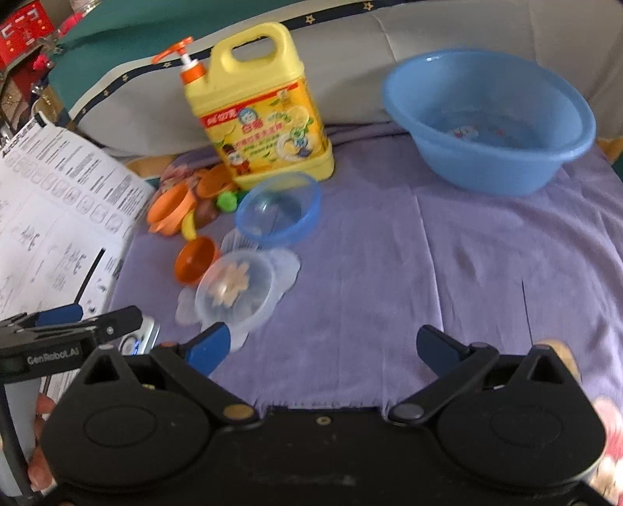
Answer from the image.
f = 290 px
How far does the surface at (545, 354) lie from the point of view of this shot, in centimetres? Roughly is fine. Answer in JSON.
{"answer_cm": 7}

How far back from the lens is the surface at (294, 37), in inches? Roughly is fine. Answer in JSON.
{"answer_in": 14}

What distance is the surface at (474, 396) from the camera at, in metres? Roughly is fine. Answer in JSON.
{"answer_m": 0.05}

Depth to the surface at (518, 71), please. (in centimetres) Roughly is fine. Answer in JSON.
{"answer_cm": 29}

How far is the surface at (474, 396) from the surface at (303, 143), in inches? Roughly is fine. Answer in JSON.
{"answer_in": 14}

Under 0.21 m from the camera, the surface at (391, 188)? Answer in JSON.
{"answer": false}

